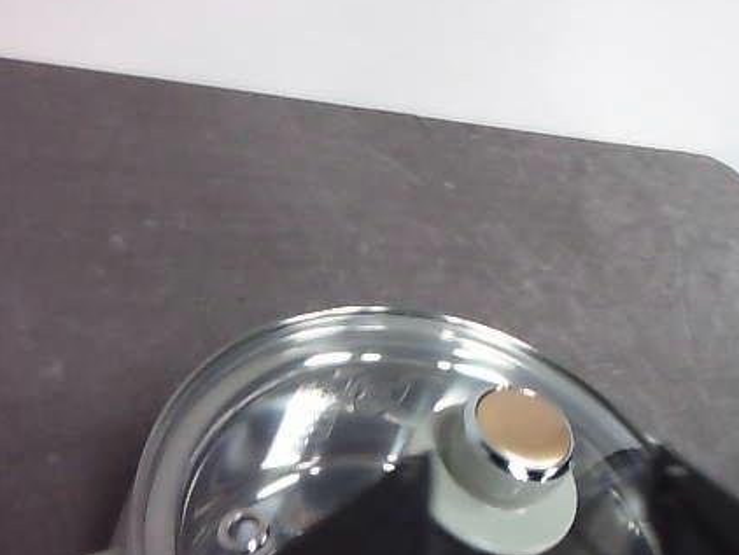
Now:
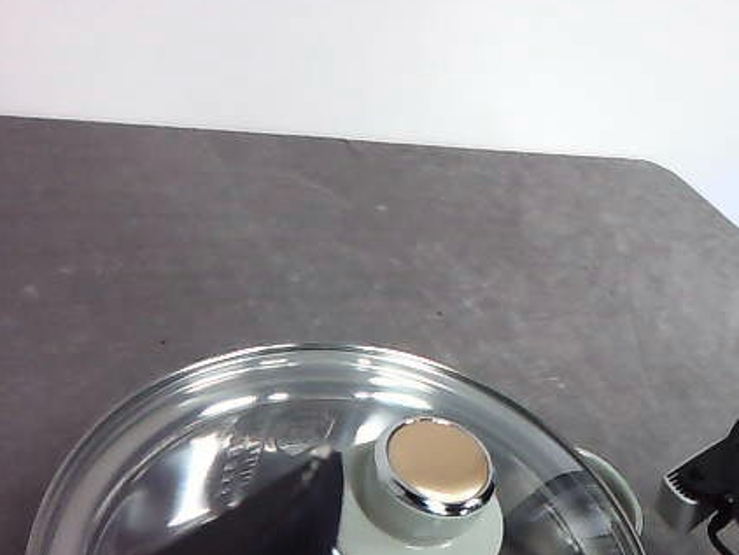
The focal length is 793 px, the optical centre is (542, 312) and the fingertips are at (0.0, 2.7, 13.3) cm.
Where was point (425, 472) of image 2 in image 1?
[510, 437]
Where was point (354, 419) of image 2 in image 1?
[432, 388]
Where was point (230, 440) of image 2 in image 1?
[317, 394]
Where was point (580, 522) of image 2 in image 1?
[641, 506]
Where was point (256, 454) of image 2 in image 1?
[336, 411]
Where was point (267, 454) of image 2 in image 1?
[345, 412]
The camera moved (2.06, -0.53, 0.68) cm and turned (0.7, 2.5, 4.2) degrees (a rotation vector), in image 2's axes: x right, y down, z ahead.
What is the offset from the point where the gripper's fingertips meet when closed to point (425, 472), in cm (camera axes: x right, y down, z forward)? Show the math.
Same point in image 1: (510, 437)
Lens distortion: small
Without the rotation = (510, 437) rotated by (-0.7, -2.5, -4.2) degrees = (485, 451)
Parallax in x = 485 - 425 = 60 px
Pixels from centre = 485 - 542 = -57 px
Depth = (focal length * move right - pixels from centre * move ahead) / parallax = (793 * 2.06 - (-57) * 0.68) / 60 = (1633.58 - (-38.76)) / 60 = 1672.34 / 60 = 27.9 cm
Right of the camera = (x - centre x) * depth / focal length = (425 - 542) * 27.9 / 793 = -4.1 cm
Down from the camera = (y - centre y) * depth / focal length = (472 - 312) * 27.9 / 793 = 5.6 cm
From the fingertips = (right, down, depth) - fingertips = (-4.1, 5.6, 27.9) - (0.0, 2.7, 13.3) = (-4.1, 2.9, 14.6) cm
Would closing now pinch that exact spot? no
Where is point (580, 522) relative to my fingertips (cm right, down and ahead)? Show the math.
Same point in image 1: (641, 506)
Lens distortion: small
Without the rotation = (641, 506) rotated by (-0.7, -2.5, -4.2) degrees = (621, 509)
Parallax in x = 621 - 580 = 41 px
Pixels from centre = 621 - 542 = 79 px
Depth = (focal length * move right - pixels from centre * move ahead) / parallax = (793 * 2.06 - 79 * 0.68) / 41 = (1633.58 - 53.72) / 41 = 1579.86 / 41 = 38.5 cm
Right of the camera = (x - centre x) * depth / focal length = (580 - 542) * 38.5 / 793 = 1.8 cm
Down from the camera = (y - centre y) * depth / focal length = (522 - 312) * 38.5 / 793 = 10.2 cm
From the fingertips = (right, down, depth) - fingertips = (1.8, 10.2, 38.5) - (0.0, 2.7, 13.3) = (1.8, 7.5, 25.2) cm
Would closing now pinch that exact spot? no
